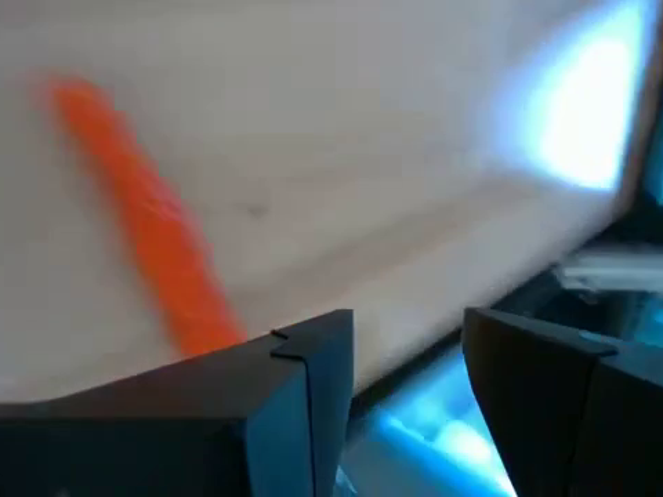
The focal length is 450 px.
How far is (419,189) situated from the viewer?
0.806ft

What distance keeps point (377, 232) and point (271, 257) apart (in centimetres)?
6.7

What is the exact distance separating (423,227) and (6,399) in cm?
20.4

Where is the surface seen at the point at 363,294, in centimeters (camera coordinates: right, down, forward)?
(1.8, 2.6, 24.9)

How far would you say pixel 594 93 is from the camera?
0.321m

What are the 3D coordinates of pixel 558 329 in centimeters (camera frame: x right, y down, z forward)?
(4.0, 1.4, 7.6)

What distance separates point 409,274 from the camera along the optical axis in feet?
0.884

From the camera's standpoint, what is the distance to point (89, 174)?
136 mm

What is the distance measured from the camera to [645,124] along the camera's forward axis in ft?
1.209

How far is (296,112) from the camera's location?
0.575ft

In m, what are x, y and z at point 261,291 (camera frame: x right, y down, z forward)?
(-0.030, 0.019, 0.199)

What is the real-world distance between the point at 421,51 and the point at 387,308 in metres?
0.142

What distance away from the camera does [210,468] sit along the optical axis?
4.2 centimetres

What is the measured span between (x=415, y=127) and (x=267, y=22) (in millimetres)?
97

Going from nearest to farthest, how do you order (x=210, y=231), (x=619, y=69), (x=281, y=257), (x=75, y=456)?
(x=75, y=456) < (x=210, y=231) < (x=281, y=257) < (x=619, y=69)

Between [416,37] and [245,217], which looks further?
[416,37]

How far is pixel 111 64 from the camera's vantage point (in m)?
0.129

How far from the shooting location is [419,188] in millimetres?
245

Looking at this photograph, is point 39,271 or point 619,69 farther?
point 619,69

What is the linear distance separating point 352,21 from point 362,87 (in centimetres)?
2.6

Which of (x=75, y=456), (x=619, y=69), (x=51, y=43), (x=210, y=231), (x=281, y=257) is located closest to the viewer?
(x=75, y=456)

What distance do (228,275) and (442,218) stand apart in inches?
5.61
